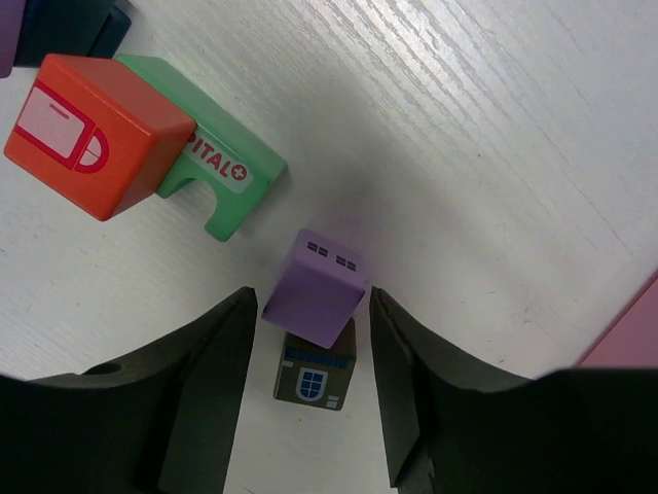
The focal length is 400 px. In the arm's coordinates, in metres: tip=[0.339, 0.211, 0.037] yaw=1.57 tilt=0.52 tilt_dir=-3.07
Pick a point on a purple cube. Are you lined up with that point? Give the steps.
Purple cube: pixel (319, 292)
Spot straight below the gripper: (312, 297)
Gap right in the image ≈ 0.003 m
Gap up in the image ≈ 0.004 m
Image right, in the arm's axes = (cos(yaw), sin(yaw)) = (cos(1.57), sin(1.57)) = (0.001, 1.000)
Image up, in the arm's axes = (-sin(yaw), cos(yaw)) = (-1.000, 0.001)
Move = gap right × image right + gap up × image up = 0.003 × (0.001, 1.000) + 0.004 × (-1.000, 0.001) = (-0.004, 0.003) m
Goal = tip + move = (0.339, 0.211) + (-0.004, 0.003) = (0.335, 0.214) m
Length of the move = √((-0.004)² + 0.003²) = 0.005 m
Lined up (within 0.02 m)? 0.005 < 0.02, so yes
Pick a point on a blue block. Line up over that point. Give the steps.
Blue block: pixel (117, 25)
Spot straight below the gripper: (312, 297)
Gap right in the image ≈ -0.066 m
Gap up in the image ≈ 0.092 m
Image right, in the arm's axes = (cos(yaw), sin(yaw)) = (cos(1.57), sin(1.57)) = (0.001, 1.000)
Image up, in the arm's axes = (-sin(yaw), cos(yaw)) = (-1.000, 0.001)
Move = gap right × image right + gap up × image up = -0.066 × (0.001, 1.000) + 0.092 × (-1.000, 0.001) = (-0.092, -0.066) m
Goal = tip + move = (0.339, 0.211) + (-0.092, -0.066) = (0.247, 0.145) m
Length of the move = √((-0.092)² + (-0.066)²) = 0.113 m
Lined up before the move (within 0.02 m)? 0.113 ≥ 0.02, so no
